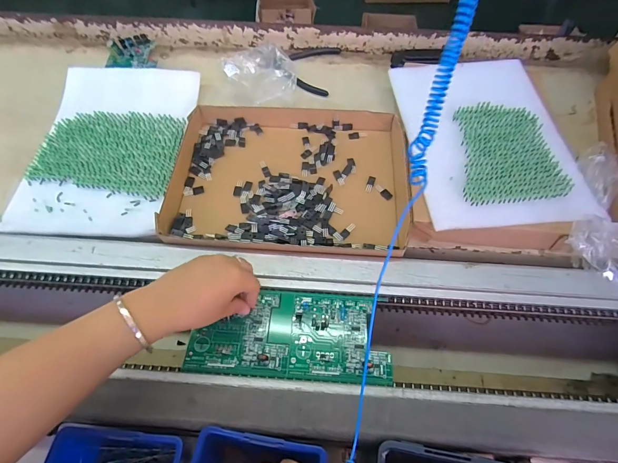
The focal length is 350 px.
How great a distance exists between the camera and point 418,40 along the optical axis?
2.048ft

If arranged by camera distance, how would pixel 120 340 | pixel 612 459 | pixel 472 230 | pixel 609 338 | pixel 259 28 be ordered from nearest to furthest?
pixel 120 340
pixel 612 459
pixel 472 230
pixel 609 338
pixel 259 28

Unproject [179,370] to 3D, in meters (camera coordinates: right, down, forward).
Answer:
(-0.135, 0.146, 0.363)

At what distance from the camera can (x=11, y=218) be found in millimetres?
464

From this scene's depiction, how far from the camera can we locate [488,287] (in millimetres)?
411

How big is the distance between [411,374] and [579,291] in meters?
0.224

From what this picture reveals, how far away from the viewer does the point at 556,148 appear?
477 millimetres

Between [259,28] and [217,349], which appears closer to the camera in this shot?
[217,349]

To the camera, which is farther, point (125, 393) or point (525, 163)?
point (525, 163)

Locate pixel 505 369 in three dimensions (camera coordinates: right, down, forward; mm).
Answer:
(266, 187, 470)

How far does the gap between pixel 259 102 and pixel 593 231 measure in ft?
1.593

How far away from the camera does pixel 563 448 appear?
323 millimetres

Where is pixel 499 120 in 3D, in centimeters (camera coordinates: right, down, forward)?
(27.8, -16.2, 50.4)

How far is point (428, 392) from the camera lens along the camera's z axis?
13.88 inches

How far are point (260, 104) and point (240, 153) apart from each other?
94 millimetres

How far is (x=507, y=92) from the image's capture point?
52.0 cm

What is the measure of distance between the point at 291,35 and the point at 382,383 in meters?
0.591

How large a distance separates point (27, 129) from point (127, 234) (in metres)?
0.310

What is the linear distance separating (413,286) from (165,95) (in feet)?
1.622

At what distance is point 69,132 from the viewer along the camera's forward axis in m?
0.534

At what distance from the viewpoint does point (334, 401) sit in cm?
33.8

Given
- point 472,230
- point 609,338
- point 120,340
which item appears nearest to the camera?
point 120,340

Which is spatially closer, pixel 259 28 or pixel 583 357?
pixel 583 357
